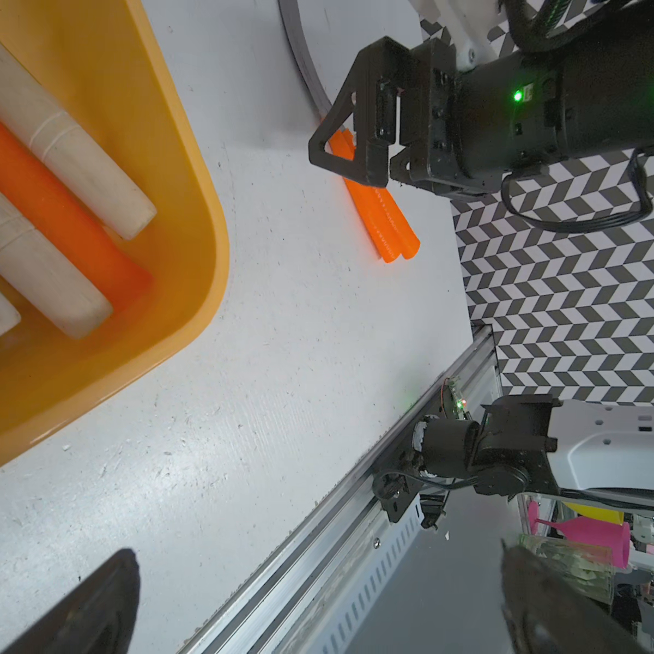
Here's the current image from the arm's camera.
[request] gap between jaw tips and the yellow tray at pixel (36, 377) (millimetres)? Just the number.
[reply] 135
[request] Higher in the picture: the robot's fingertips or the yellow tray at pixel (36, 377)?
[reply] the yellow tray at pixel (36, 377)
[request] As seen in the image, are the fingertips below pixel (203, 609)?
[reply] no
